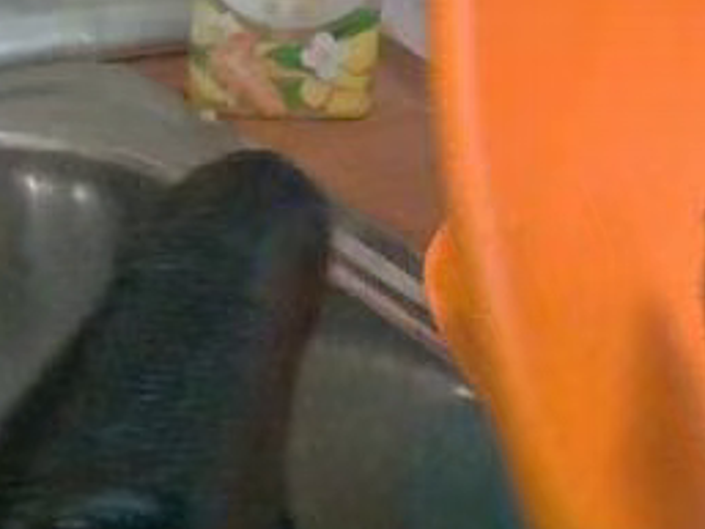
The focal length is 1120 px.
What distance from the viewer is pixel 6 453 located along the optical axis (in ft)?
0.22

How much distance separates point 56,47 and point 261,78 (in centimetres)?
9.3

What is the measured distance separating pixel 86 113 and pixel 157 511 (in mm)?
370

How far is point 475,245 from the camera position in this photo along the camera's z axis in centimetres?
9.1

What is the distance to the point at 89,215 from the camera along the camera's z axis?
39.5cm

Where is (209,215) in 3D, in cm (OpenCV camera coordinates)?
(-1.1, -0.4, 8.6)

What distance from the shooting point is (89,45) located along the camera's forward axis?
0.47 m

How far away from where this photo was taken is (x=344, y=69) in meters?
0.44

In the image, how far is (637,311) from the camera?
109 mm

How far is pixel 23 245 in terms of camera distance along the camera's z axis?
0.40 m

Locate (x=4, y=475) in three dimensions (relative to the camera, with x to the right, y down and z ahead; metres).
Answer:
(-0.020, 0.012, 0.066)

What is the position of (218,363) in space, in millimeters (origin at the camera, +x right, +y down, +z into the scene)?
(-8, 6, 70)

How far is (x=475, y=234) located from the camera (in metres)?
0.09

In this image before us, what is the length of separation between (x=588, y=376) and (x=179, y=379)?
0.142 feet

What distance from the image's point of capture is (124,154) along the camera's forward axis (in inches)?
15.46
